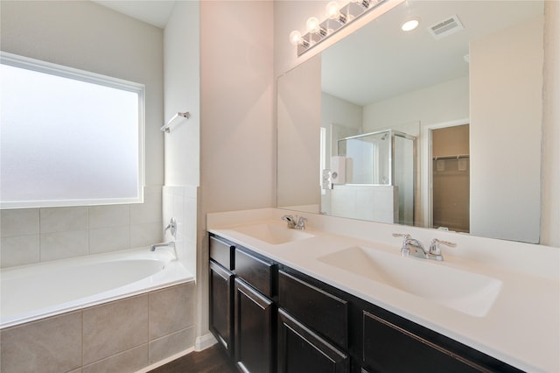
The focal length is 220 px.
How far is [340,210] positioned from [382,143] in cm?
47

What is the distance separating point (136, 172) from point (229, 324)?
180 centimetres

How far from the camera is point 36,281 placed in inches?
63.2

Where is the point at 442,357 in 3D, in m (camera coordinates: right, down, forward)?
(0.36, 0.38, 0.48)

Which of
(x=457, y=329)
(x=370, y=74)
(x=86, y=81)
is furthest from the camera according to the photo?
(x=86, y=81)

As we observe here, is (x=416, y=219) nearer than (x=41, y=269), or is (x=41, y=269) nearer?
(x=416, y=219)

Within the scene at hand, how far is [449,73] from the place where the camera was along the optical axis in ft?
3.11

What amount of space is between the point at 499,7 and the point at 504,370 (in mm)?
1187

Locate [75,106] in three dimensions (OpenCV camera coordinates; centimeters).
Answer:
(-184, -72, 198)

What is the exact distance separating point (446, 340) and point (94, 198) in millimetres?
2597

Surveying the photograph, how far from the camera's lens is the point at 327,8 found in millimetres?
1365

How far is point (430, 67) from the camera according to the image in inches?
40.1

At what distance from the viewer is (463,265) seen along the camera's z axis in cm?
81

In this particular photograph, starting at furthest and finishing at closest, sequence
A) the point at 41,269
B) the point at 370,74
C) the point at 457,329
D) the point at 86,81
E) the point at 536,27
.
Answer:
the point at 86,81 > the point at 41,269 > the point at 370,74 > the point at 536,27 > the point at 457,329

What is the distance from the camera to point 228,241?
4.35 ft

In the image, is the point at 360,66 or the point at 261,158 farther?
the point at 261,158

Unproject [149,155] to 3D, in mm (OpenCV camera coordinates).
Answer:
(-1346, -320, 2260)

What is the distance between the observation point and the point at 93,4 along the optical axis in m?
1.95

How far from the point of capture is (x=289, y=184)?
179 centimetres

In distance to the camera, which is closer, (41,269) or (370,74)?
(370,74)

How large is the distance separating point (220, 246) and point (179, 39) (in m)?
1.78

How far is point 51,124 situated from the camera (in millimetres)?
1867

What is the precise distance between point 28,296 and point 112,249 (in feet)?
1.85
